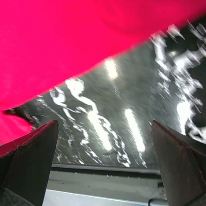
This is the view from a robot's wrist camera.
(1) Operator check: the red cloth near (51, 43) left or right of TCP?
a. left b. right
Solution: a.
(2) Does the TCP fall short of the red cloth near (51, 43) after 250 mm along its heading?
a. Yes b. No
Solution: b.
